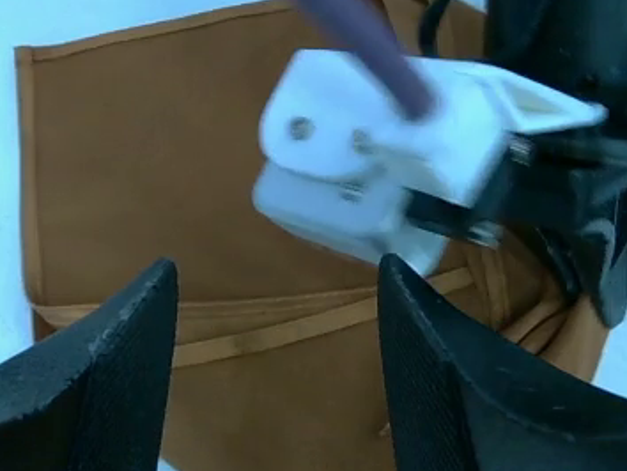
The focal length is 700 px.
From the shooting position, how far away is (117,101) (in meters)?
0.33

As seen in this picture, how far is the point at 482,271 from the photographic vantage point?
0.28 meters

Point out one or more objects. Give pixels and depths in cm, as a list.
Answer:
- napkin (162,165): 31.7 cm

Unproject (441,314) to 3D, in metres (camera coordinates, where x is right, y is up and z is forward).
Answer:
(0.021, -0.013, 0.114)

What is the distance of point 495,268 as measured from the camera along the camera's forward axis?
28.9 centimetres

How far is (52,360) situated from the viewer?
0.306ft

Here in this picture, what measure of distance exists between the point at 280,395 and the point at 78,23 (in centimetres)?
21.9

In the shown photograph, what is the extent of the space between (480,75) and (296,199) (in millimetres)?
47

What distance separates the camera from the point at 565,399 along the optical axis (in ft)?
0.27

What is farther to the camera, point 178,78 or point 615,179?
point 178,78

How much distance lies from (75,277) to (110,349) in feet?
0.70

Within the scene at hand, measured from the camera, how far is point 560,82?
189 millimetres

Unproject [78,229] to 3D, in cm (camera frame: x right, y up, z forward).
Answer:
(-10.5, 0.3, 30.6)

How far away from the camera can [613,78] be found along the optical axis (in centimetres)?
18.4

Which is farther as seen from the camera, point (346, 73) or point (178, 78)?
point (178, 78)

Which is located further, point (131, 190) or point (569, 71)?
point (131, 190)

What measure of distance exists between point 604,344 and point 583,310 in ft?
0.08

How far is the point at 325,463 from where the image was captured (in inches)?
10.52
